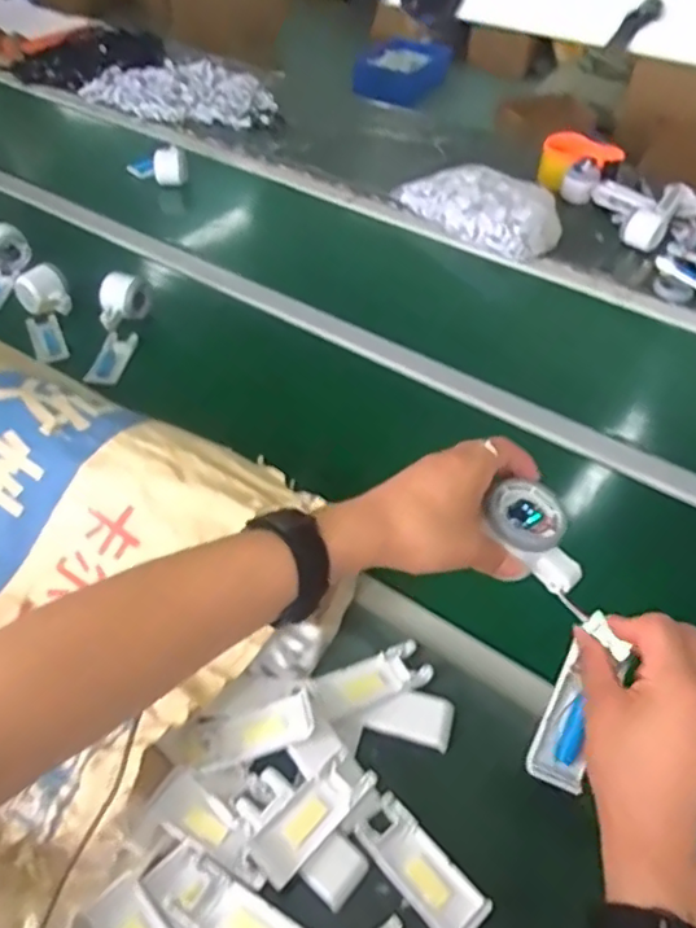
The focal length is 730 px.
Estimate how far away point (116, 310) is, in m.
0.96
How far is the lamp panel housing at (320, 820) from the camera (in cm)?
54.2
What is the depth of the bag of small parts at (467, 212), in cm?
122.4
